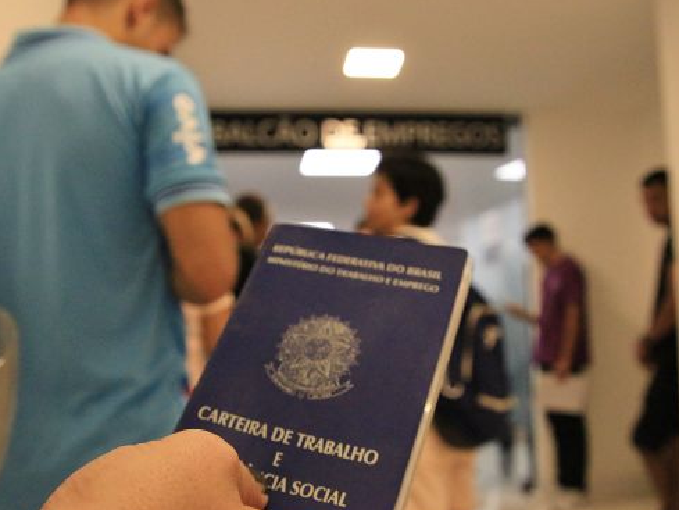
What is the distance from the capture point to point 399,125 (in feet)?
15.9

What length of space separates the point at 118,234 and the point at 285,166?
602 cm

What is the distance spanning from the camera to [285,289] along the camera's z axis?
434 mm

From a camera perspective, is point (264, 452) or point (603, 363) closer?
point (264, 452)

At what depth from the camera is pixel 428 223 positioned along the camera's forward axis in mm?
2329

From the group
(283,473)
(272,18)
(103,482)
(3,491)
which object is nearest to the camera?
(103,482)

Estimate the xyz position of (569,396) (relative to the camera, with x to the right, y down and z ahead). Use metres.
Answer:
(1.28, 0.79, 4.41)

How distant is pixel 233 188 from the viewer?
25.3ft

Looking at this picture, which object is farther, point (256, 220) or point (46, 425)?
point (256, 220)

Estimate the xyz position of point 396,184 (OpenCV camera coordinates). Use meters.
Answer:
(0.16, -0.20, 2.28)

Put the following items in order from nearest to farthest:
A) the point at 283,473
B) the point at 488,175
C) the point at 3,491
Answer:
the point at 283,473
the point at 3,491
the point at 488,175

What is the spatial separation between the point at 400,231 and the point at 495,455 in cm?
509

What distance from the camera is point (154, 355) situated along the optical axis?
894mm

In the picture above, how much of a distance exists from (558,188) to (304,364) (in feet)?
15.4

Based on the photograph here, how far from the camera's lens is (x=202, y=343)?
168cm

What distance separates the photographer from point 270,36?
289cm

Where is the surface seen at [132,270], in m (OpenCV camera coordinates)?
(-0.23, 0.02, 0.90)

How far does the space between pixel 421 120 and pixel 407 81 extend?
1236 millimetres

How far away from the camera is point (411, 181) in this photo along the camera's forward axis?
89.7 inches

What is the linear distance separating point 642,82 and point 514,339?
3150mm

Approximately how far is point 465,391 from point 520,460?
200 inches

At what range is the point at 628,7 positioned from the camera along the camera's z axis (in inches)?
112

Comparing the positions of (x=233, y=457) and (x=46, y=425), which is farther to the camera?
(x=46, y=425)
